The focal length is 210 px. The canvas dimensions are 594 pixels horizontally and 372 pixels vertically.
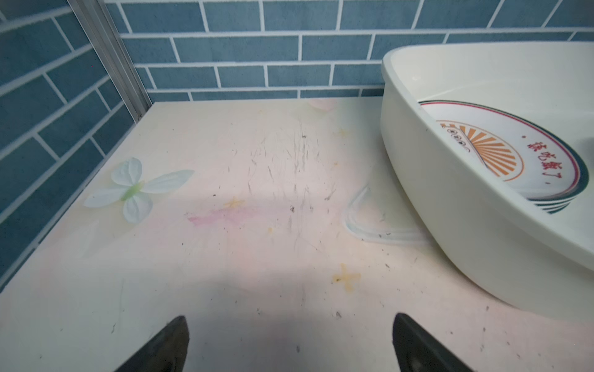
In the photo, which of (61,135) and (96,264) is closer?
(96,264)

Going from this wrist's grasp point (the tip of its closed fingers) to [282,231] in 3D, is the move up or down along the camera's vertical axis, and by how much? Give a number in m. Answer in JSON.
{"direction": "up", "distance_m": 0.025}

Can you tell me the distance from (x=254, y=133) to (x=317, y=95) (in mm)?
179

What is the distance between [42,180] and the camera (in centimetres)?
26.8

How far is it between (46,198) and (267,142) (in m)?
0.29

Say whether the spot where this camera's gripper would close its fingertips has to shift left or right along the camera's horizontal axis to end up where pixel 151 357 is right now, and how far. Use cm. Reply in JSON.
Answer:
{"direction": "left", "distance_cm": 4.5}

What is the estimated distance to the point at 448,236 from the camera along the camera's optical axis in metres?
0.17

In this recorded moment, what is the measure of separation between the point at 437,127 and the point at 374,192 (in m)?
0.10

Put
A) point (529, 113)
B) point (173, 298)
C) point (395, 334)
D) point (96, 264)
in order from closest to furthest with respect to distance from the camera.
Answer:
1. point (395, 334)
2. point (173, 298)
3. point (96, 264)
4. point (529, 113)

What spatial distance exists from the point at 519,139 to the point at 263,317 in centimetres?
34.5

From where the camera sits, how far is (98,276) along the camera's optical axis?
0.18 metres

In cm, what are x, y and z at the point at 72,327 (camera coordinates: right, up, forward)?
(-16.2, -8.6, 15.5)

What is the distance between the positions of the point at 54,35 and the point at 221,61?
0.22 meters

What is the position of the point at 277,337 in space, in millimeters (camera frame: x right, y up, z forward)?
(-9, -90, 151)

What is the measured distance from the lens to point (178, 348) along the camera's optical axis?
0.08m

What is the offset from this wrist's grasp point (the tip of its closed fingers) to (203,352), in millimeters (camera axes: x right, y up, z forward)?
(-59, -45, 50)

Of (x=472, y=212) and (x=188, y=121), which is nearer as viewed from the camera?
(x=472, y=212)

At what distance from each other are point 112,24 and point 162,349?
472 millimetres

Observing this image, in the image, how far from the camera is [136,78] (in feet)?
1.28

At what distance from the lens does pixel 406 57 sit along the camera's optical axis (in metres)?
0.28

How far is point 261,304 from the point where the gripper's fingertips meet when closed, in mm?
78

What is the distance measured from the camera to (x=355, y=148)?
0.963 feet

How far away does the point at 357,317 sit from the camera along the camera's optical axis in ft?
0.52

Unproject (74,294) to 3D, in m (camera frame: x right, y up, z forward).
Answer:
(-0.179, -0.070, 0.173)

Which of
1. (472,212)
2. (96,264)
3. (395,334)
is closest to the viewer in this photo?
(395,334)

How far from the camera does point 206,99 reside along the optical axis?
0.42 meters

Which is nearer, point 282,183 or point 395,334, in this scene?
point 395,334
